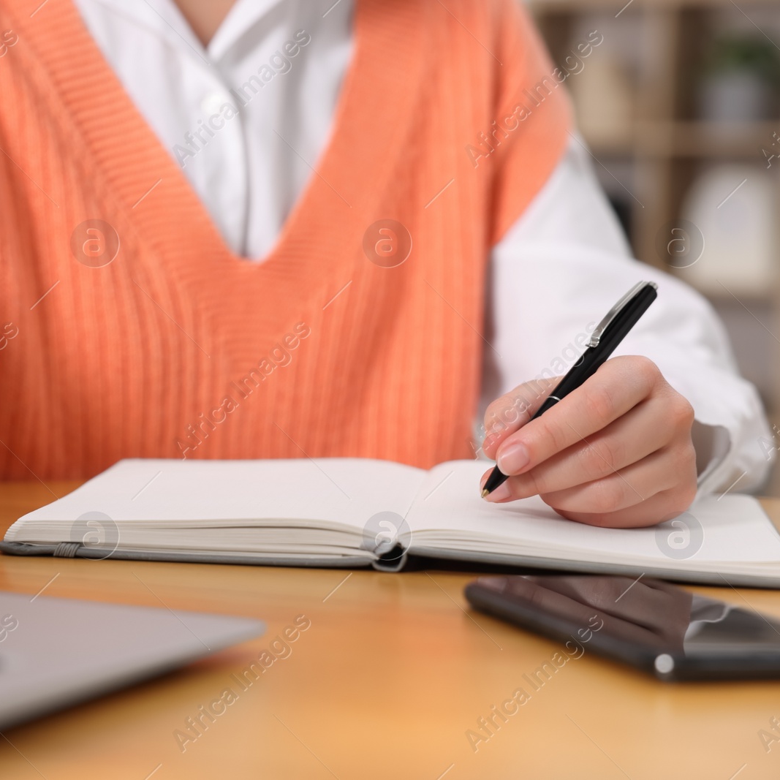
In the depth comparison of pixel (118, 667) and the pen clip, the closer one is pixel (118, 667).
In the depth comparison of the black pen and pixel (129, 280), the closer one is the black pen.
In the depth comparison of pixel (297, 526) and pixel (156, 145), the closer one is pixel (297, 526).
